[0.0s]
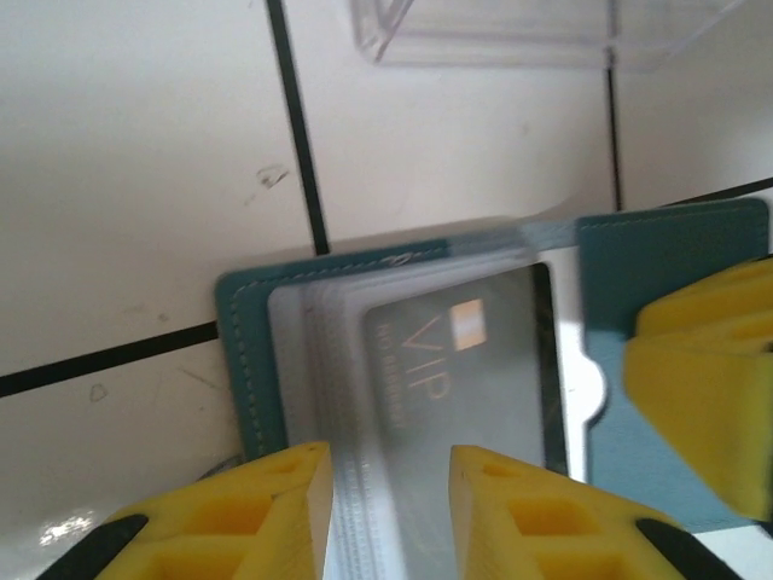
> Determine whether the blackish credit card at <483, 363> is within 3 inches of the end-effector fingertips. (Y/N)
Y
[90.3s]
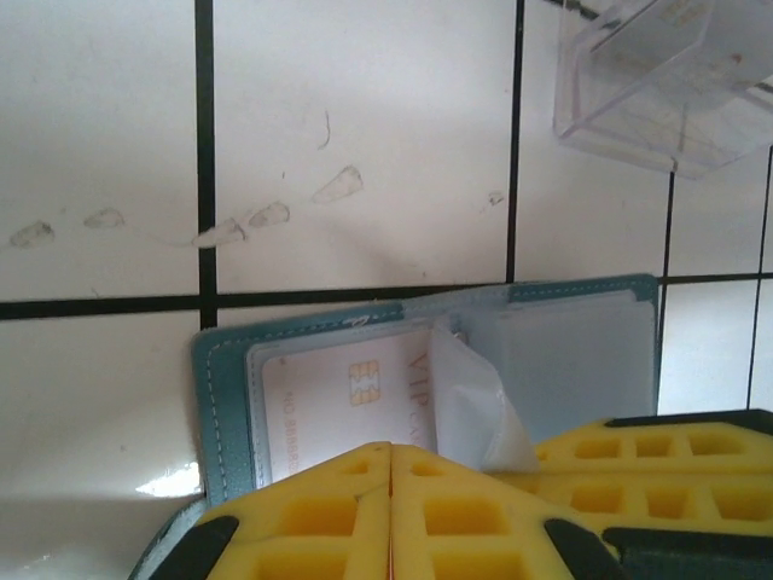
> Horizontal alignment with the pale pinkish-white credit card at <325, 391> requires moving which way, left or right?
left
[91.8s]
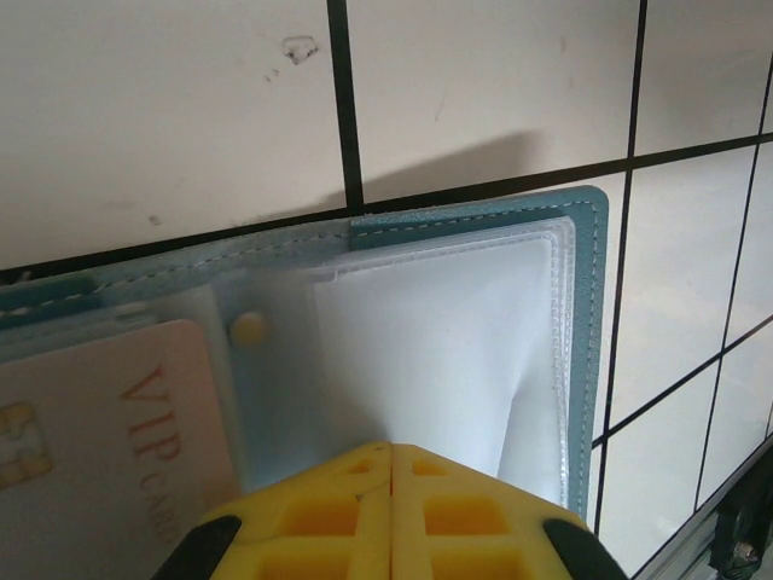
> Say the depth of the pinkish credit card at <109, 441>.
2.7 inches
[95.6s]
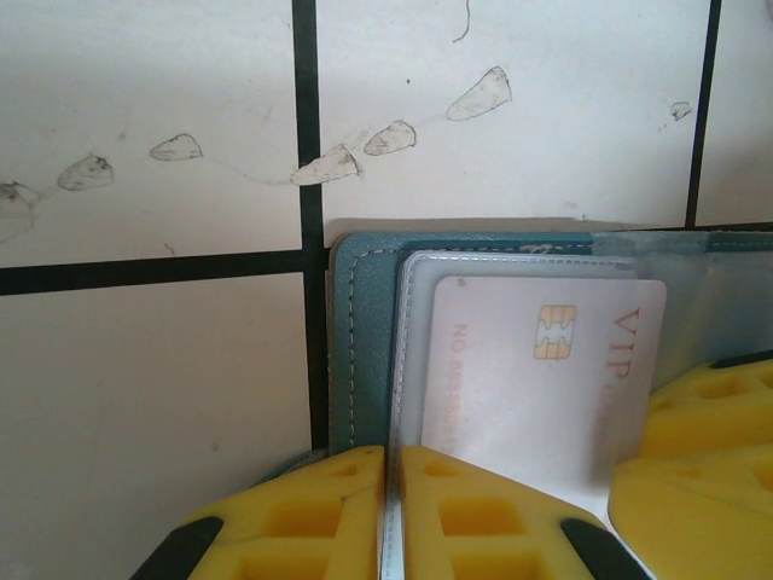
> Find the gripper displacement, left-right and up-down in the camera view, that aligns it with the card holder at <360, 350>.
0.2 inches left, 0.9 inches up
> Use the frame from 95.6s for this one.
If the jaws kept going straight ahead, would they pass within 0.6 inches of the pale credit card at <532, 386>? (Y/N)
N
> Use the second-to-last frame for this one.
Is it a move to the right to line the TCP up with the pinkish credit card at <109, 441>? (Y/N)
N
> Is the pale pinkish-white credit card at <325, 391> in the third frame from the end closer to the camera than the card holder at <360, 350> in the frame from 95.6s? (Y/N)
N
